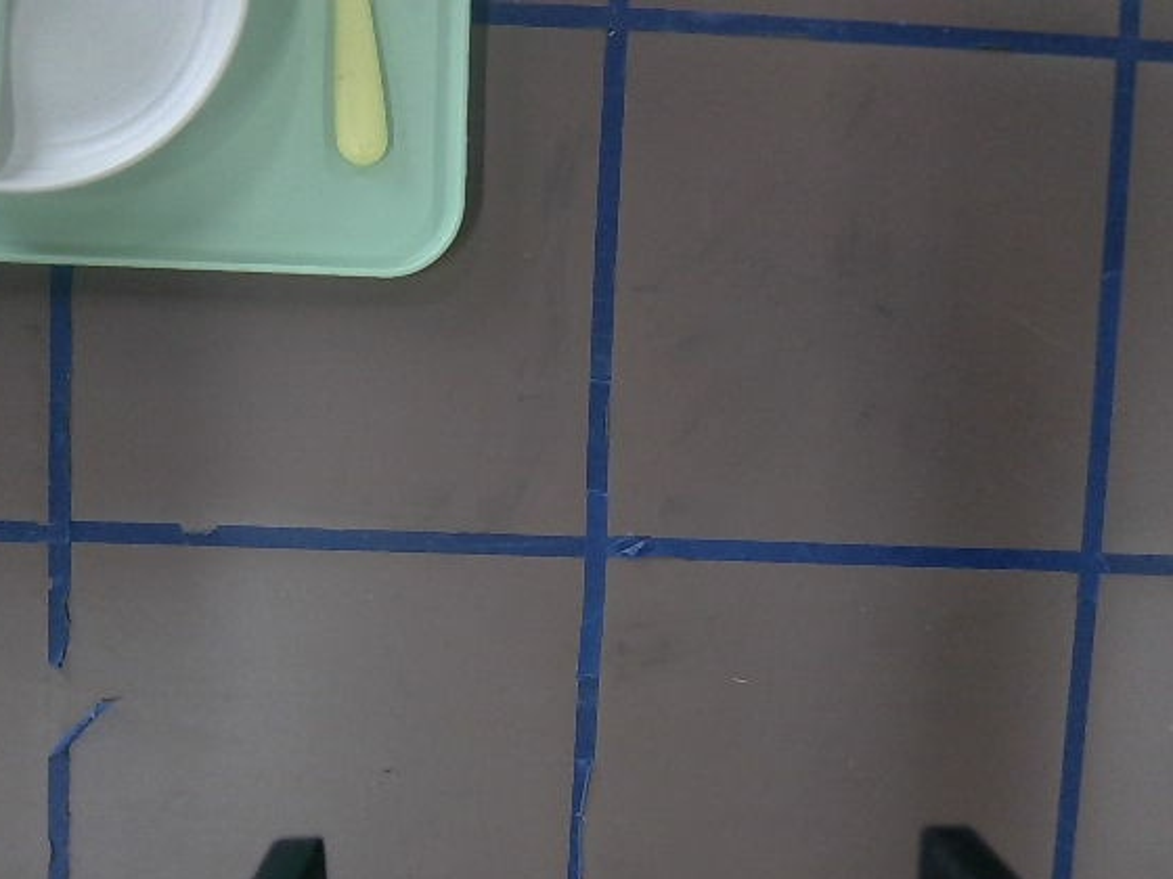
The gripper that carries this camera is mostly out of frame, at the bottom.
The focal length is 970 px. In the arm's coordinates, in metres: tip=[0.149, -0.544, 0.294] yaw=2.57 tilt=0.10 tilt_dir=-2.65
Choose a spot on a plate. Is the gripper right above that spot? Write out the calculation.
Plate: pixel (112, 86)
Where the gripper would land: (545, 622)
Offset right in the picture: about -0.183 m
Offset up in the picture: about 0.242 m
Picture right, in the arm's axes = (cos(yaw), sin(yaw)) = (cos(2.57), sin(2.57)) = (-0.841, 0.541)
Picture up, in the arm's axes = (-sin(yaw), cos(yaw)) = (-0.541, -0.841)
Move = offset right * picture right + offset up * picture up = -0.183 * (-0.841, 0.541) + 0.242 * (-0.541, -0.841) = (0.023, -0.303) m
Goal = tip + move = (0.149, -0.544) + (0.023, -0.303) = (0.172, -0.847) m
Length of the move = sqrt(0.023^2 + (-0.303)^2) = 0.304 m
Lined up (within 0.02 m)? 0.304 >= 0.02, so no
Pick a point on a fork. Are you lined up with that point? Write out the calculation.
Fork: pixel (357, 86)
Where the gripper would land: (545, 622)
Offset right in the picture: about -0.077 m
Offset up in the picture: about 0.240 m
Picture right, in the arm's axes = (cos(yaw), sin(yaw)) = (cos(2.57), sin(2.57)) = (-0.841, 0.541)
Picture up, in the arm's axes = (-sin(yaw), cos(yaw)) = (-0.541, -0.841)
Move = offset right * picture right + offset up * picture up = -0.077 * (-0.841, 0.541) + 0.240 * (-0.541, -0.841) = (-0.065, -0.243) m
Goal = tip + move = (0.149, -0.544) + (-0.065, -0.243) = (0.084, -0.787) m
Length of the move = sqrt((-0.065)^2 + (-0.243)^2) = 0.252 m
Lined up (within 0.02 m)? 0.252 >= 0.02, so no
